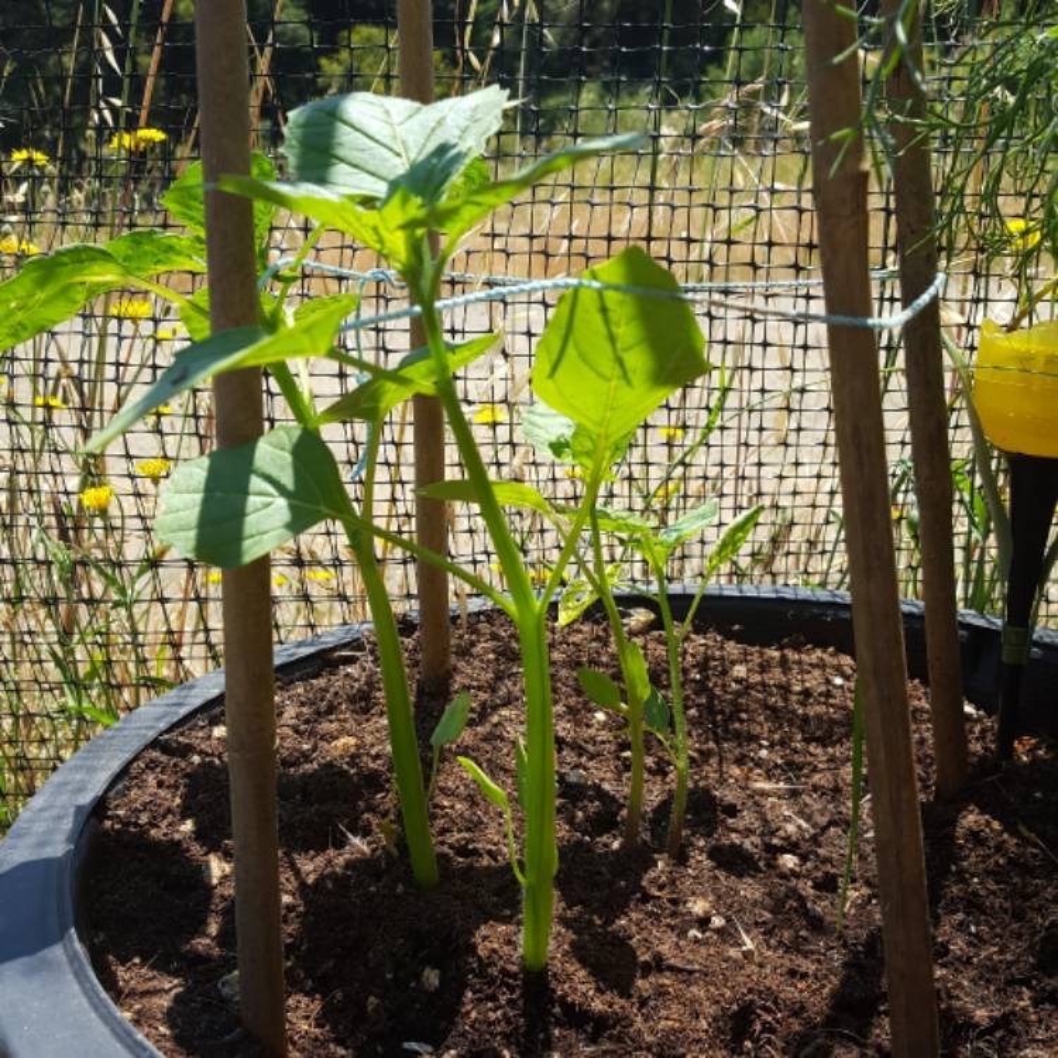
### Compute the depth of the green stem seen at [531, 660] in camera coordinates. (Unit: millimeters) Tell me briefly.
Close to 898 mm.

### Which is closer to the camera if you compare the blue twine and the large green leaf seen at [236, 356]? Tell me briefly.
The large green leaf, by the look of it.

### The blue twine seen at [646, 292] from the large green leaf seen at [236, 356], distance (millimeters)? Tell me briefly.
Roughly 192 mm.

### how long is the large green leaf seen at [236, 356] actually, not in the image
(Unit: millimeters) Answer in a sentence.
I'd say 112 mm.

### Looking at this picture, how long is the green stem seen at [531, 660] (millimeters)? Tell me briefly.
Somewhere around 312 mm.

